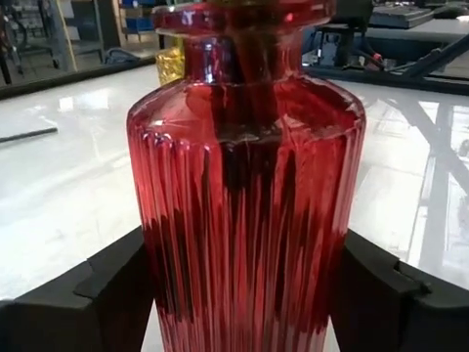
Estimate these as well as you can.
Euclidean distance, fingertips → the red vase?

~5.1 cm

